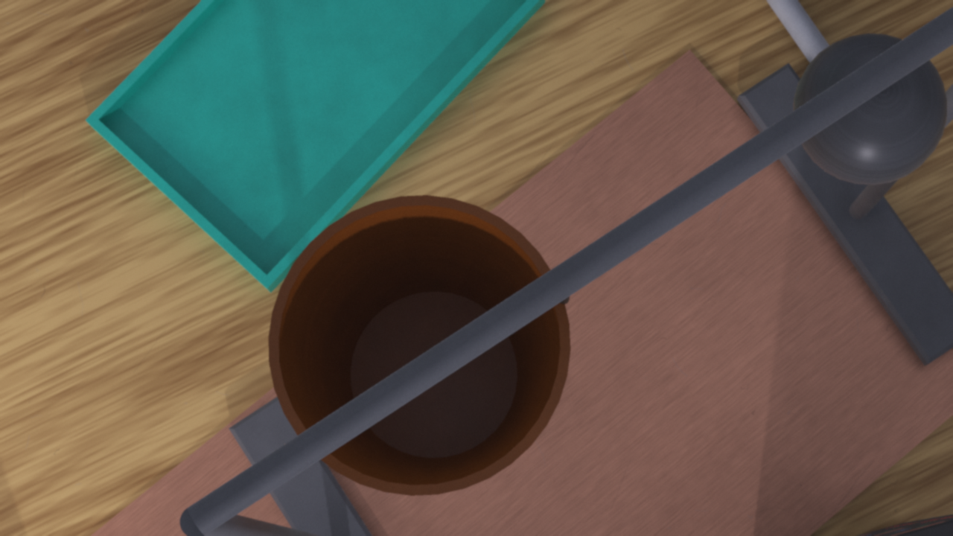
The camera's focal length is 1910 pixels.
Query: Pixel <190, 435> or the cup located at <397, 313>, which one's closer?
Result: Looks like the cup located at <397, 313>.
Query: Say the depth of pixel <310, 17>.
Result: Pixel <310, 17> sits about 96.5 cm away.
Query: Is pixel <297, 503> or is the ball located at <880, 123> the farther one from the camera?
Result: Pixel <297, 503>.
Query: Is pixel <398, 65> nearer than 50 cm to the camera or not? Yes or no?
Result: no
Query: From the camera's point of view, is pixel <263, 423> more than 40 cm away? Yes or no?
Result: yes
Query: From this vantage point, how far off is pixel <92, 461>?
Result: 93.4 cm.
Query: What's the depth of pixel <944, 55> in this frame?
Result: That's 95.6 cm.
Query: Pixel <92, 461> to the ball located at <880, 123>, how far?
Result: That's roughly 50.7 cm.
